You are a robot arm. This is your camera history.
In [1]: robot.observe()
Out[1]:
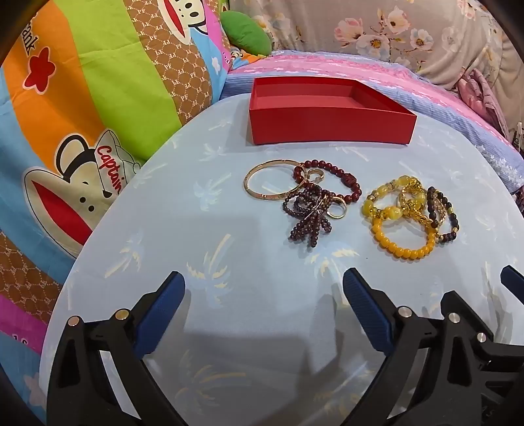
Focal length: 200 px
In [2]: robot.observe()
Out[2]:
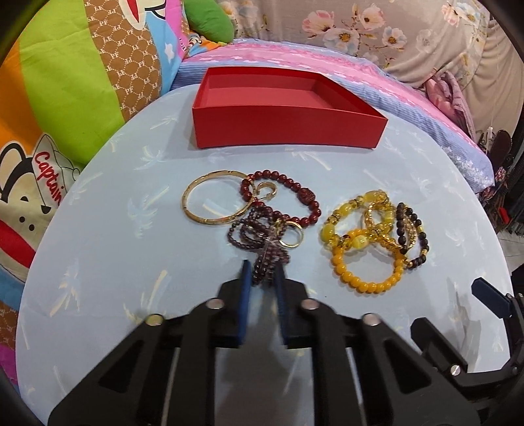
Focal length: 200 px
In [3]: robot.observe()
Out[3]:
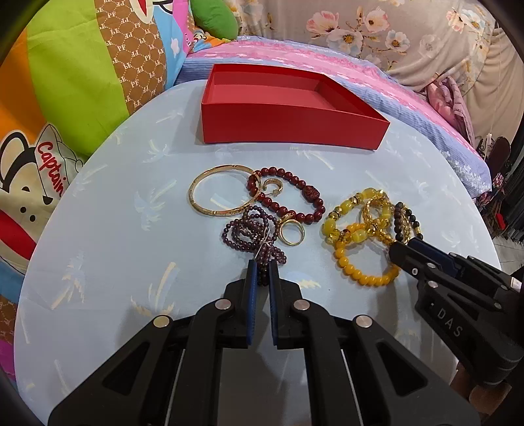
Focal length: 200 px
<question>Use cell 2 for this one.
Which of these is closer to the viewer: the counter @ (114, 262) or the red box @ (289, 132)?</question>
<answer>the counter</answer>
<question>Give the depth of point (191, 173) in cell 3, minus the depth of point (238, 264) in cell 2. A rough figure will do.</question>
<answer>5 cm</answer>
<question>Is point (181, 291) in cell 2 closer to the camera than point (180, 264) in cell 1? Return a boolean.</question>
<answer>true</answer>
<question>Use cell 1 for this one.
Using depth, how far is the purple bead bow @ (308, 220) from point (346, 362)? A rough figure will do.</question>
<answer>11 cm</answer>
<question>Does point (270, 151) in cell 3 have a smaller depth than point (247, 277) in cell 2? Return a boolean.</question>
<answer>false</answer>
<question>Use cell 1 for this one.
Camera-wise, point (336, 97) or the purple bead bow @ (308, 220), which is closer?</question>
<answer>the purple bead bow @ (308, 220)</answer>
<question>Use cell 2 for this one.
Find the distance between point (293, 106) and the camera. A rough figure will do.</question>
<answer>18 cm</answer>
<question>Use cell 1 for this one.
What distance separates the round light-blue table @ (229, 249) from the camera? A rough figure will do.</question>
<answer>15 cm</answer>
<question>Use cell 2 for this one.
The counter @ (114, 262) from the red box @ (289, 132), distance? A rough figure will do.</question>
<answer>21 cm</answer>
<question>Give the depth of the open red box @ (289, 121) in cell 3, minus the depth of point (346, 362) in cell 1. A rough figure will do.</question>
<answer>11 cm</answer>
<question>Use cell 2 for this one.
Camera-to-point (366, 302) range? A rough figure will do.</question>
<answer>12 cm</answer>
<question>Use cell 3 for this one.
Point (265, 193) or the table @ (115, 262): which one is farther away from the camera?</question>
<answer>point (265, 193)</answer>
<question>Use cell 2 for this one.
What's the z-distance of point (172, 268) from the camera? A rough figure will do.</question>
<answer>12 cm</answer>
